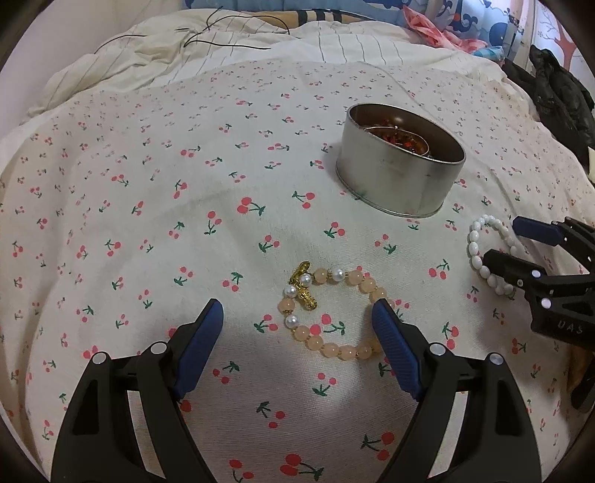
From where this photo was taken, how far away is the point at (339, 51), in inches? Digits only.
15.7
how far away is the point at (479, 340) from the camera in this shot
(Unit: inches) Digits only.
3.8
Does the point at (255, 195) lie farther from the camera than the point at (261, 133)? Write 1 for yes and 0 for no.
0
What is the distance between the camera and the point at (304, 274), in inches? Digits only.
4.9
From where this photo was taken, how far away is the point at (205, 384), in inches? Digits only.
3.5
The point at (169, 130) is less than 3.9 inches from camera, true? Write 1 for yes and 0 for no.
0
Give me the direct distance from the point at (261, 133) to the point at (169, 130). (Unit: inches) Digits only.
4.1
